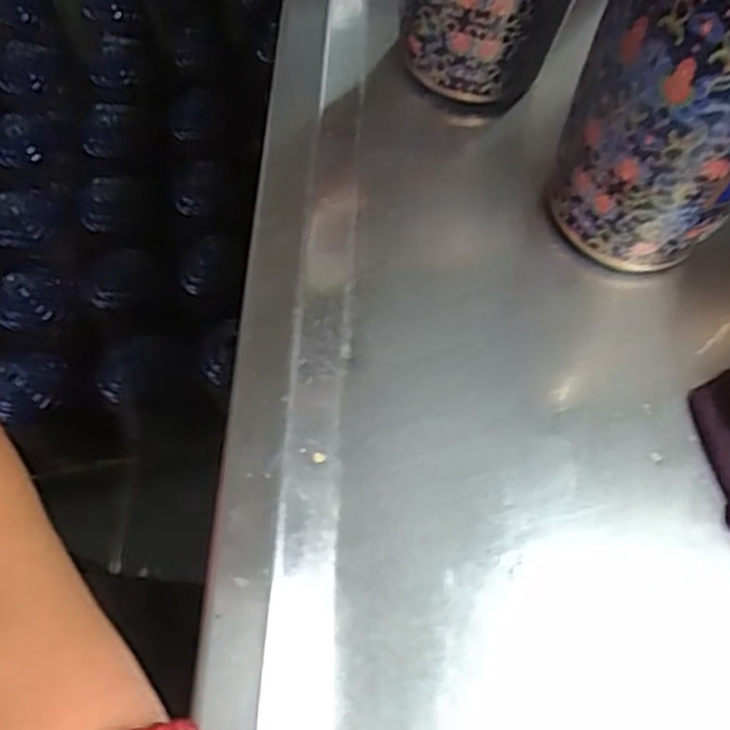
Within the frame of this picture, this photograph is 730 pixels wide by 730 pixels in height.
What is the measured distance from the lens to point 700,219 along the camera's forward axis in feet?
1.024

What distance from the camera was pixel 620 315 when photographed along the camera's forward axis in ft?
1.165

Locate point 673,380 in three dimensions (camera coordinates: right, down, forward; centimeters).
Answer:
(13.1, 0.6, 34.2)

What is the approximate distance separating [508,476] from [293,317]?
0.107m

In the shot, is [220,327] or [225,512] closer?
[225,512]

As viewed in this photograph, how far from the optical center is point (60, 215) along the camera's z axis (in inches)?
34.21

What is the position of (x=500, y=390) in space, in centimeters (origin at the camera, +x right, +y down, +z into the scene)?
(5.6, 1.0, 33.2)

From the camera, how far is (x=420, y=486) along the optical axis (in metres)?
0.314

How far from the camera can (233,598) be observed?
0.294m

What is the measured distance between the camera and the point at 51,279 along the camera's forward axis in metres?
0.841

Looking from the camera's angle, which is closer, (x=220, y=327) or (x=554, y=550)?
(x=554, y=550)

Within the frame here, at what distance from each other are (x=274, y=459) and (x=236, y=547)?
34 millimetres

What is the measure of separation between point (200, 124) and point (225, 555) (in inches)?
29.11

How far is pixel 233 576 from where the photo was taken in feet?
0.965

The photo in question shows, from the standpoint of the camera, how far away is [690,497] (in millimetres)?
319

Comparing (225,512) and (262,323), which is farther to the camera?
(262,323)

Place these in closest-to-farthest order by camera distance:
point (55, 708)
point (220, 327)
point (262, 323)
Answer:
point (55, 708)
point (262, 323)
point (220, 327)

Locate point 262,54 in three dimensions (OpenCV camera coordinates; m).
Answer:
(-0.125, -0.379, 0.962)

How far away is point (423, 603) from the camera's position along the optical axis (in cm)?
29.9

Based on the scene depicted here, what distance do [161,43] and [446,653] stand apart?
89.9cm

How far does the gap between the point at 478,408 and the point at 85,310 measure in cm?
61.8

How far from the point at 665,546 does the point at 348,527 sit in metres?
0.121

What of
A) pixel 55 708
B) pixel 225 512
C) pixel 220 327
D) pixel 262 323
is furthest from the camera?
pixel 220 327
